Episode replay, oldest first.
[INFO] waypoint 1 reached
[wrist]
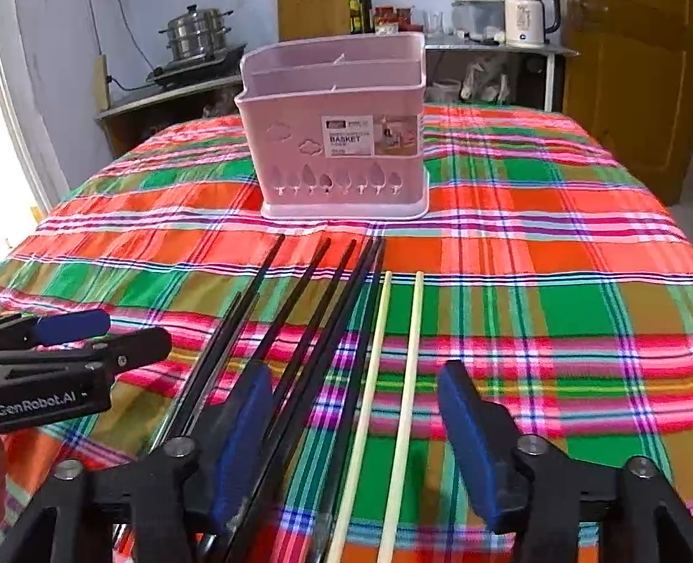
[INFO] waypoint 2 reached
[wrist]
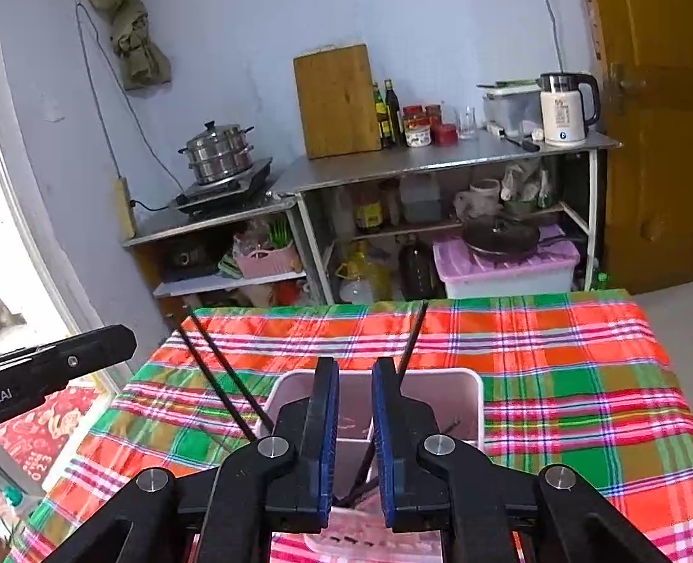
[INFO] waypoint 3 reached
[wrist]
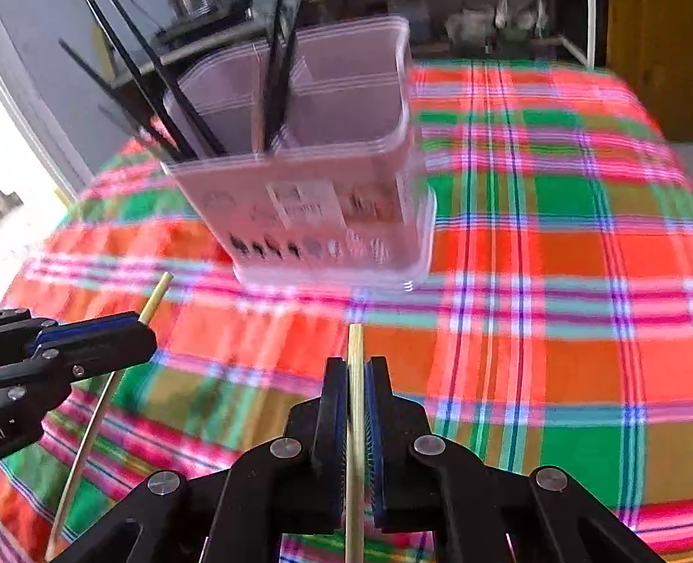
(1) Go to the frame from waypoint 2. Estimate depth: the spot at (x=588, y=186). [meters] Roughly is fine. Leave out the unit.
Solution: 1.18
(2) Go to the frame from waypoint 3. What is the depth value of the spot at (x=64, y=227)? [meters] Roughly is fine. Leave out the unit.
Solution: 0.44
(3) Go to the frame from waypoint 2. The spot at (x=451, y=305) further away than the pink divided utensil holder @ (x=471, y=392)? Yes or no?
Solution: yes
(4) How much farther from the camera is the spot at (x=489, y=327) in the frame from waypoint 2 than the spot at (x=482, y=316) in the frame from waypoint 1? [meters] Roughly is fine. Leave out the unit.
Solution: 0.28
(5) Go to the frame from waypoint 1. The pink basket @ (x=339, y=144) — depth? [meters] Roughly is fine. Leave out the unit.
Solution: 0.28
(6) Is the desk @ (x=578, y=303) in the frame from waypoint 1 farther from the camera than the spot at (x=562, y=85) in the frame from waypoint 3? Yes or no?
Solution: no
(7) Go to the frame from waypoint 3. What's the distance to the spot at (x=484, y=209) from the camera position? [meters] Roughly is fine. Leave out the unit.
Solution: 0.27
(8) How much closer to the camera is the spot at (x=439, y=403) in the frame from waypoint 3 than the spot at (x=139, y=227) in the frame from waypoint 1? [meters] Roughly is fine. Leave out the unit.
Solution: 0.15
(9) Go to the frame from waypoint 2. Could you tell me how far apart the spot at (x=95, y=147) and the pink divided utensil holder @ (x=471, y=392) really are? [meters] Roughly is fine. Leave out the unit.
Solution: 1.53
